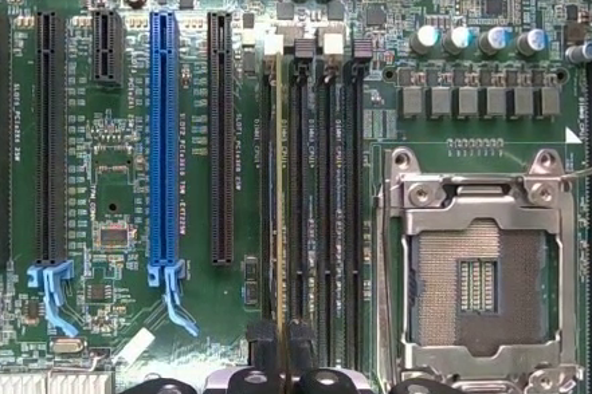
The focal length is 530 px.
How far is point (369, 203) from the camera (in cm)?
19.6
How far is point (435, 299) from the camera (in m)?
0.194
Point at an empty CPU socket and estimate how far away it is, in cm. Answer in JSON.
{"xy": [482, 274], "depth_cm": 19.5}
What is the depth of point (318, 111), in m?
0.194
